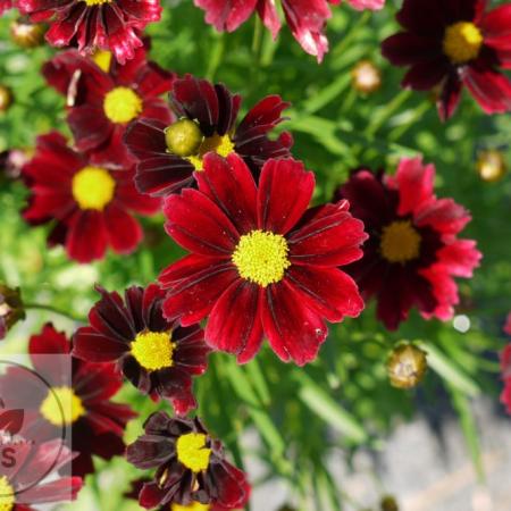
### Planning a pinch grasp on the dark maroon flower seen at (x=410, y=242): how wide is it?
40 millimetres

### Teleop here, how wide is the flower bud seen at (x=407, y=366) so I can set the jaws?
9 millimetres

### For my lab report, what is the width of the yellow pollen disc seen at (x=261, y=257)?
12 millimetres

### Give the depth of the dark maroon flower seen at (x=410, y=242) relative to the camera.
270 millimetres

### What gripper opening do I need for the coreopsis bloom seen at (x=260, y=258)?
45 millimetres

### The yellow pollen disc seen at (x=261, y=257) — depth?
233 millimetres

